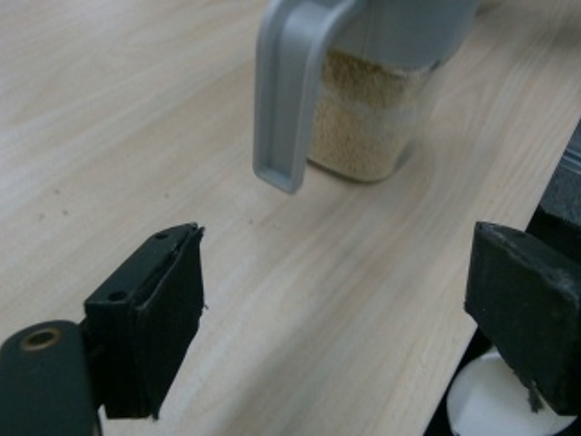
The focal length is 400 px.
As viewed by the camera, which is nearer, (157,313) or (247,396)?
(157,313)

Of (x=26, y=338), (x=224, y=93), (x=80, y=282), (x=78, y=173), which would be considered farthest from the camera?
(x=224, y=93)

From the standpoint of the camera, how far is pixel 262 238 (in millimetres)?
180

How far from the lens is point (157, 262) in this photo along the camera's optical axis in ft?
0.26

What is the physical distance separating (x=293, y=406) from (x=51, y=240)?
12.3 centimetres

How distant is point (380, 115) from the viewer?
16.9cm

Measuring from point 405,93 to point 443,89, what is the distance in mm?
112

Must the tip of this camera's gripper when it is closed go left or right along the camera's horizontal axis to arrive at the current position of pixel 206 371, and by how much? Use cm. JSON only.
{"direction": "left", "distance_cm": 4.5}

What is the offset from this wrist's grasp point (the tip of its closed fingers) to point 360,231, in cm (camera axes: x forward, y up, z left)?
(7.2, 0.1, -1.9)

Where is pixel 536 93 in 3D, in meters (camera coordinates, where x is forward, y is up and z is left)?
(0.260, 0.084, -0.167)

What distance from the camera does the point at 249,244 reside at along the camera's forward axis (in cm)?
17.8

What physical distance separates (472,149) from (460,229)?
2.37 inches

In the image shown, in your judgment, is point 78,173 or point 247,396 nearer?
point 247,396

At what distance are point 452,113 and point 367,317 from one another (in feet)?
0.49

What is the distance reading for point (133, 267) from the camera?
3.09 inches

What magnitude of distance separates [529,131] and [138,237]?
0.754 ft

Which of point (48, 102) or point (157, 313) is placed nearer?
point (157, 313)

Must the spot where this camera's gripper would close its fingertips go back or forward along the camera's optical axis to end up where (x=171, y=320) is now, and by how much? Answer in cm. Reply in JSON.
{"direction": "back", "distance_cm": 3.2}

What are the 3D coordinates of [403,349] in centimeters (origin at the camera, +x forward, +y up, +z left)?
(15.3, -5.2, -4.5)

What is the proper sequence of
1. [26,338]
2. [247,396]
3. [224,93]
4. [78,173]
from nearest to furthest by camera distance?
[26,338] → [247,396] → [78,173] → [224,93]

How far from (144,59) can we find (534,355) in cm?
26.1

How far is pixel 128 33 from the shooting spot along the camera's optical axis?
0.27 metres

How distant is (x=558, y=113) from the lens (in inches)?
9.75

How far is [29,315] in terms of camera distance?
0.15m

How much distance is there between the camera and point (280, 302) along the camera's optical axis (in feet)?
0.53

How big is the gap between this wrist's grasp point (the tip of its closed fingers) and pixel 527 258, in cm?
4.9

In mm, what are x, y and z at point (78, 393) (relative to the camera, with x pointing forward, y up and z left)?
(54, -24, 29)
